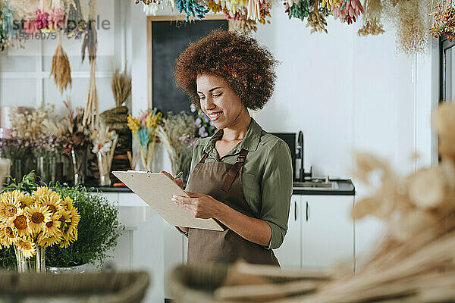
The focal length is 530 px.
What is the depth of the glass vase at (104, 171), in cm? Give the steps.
Edges: (103, 153), (106, 186)
Actual size ≈ 28.1 cm
Apparent size = √((106 - 103)² + (186 - 153)²) = 33 px
Depth = focal length · actual size / apparent size = 530 · 28.1 / 33 = 451.3 cm
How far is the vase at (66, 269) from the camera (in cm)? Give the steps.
Edges: (46, 270), (86, 268)
Actual size ≈ 14.7 cm
Apparent size = √((86 - 46)² + (270 - 268)²) = 40 px
Depth = focal length · actual size / apparent size = 530 · 14.7 / 40 = 194.8 cm
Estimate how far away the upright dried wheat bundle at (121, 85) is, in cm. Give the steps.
Edges: (118, 69), (118, 107)
Actual size ≈ 34.8 cm
Apparent size = 107 - 69 = 38 px
Depth = focal length · actual size / apparent size = 530 · 34.8 / 38 = 485.4 cm
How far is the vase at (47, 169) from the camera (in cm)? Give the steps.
Edges: (46, 154), (46, 182)
Actual size ≈ 24.1 cm
Apparent size = 182 - 154 = 28 px
Depth = focal length · actual size / apparent size = 530 · 24.1 / 28 = 456.2 cm
